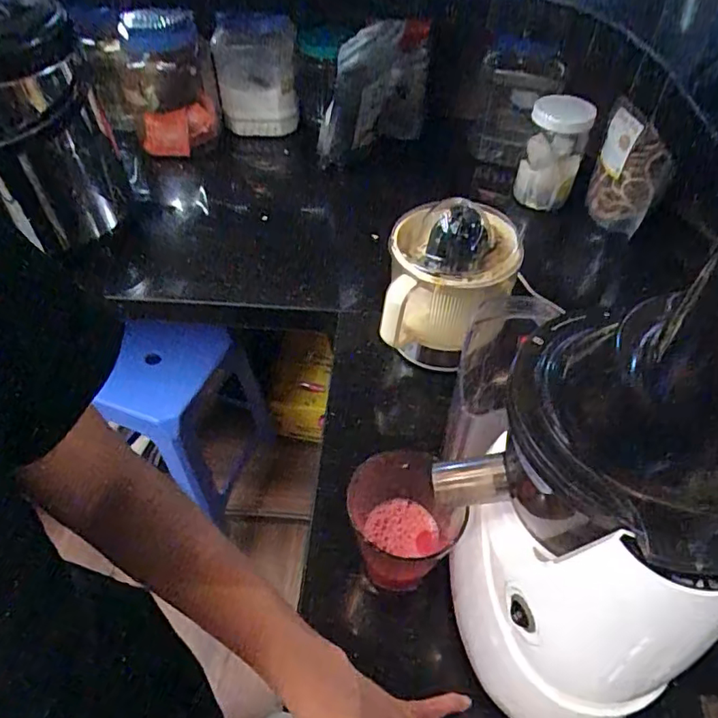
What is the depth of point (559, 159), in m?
0.82
